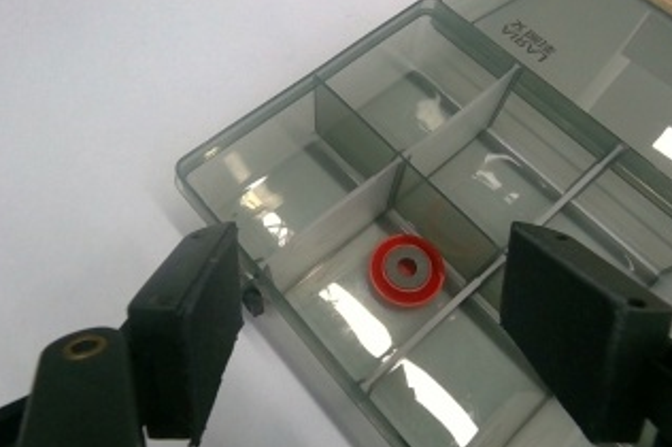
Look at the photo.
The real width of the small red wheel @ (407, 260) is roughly 2.8 cm.
